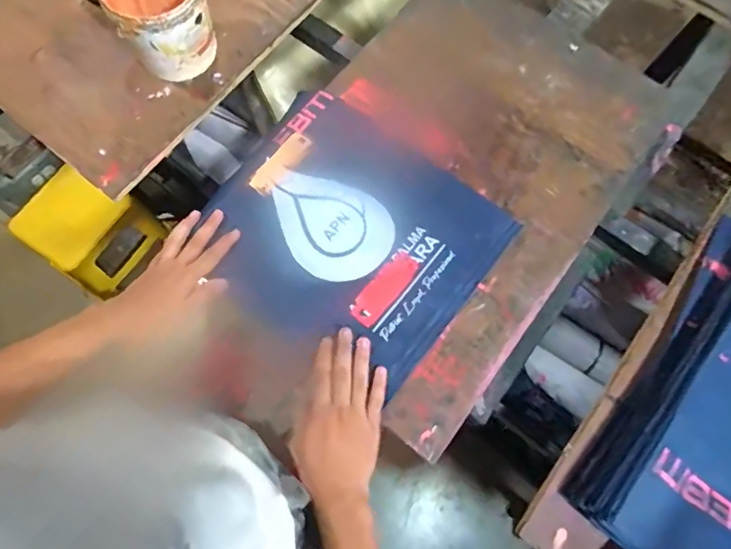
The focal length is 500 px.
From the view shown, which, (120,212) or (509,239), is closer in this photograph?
(509,239)

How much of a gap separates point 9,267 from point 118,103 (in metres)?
1.348

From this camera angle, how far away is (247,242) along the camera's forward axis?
61.8 centimetres

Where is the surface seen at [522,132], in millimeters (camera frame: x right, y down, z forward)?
(209, -192, 677)

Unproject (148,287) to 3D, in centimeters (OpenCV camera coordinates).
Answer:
(-25.0, 1.5, 56.1)

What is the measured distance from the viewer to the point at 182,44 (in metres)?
0.611

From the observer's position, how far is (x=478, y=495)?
1.278 meters

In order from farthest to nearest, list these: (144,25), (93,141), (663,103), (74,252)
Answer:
(74,252)
(663,103)
(93,141)
(144,25)

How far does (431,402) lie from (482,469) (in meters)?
0.819

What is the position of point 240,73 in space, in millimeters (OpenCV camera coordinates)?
(-181, -290, 700)

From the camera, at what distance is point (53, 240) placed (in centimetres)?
126.7

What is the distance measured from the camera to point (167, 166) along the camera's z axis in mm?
1435

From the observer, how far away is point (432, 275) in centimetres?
61.6

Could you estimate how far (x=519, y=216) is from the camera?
652 millimetres

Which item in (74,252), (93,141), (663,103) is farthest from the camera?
(74,252)

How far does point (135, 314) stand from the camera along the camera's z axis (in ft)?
1.772

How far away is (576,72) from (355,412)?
0.563 meters

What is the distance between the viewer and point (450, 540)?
50.58 inches

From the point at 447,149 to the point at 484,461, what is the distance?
90.5 cm

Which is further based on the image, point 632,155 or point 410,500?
point 410,500

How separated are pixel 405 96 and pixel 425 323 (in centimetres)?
31.8

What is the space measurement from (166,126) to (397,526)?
1.153 meters

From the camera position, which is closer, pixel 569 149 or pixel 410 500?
pixel 569 149
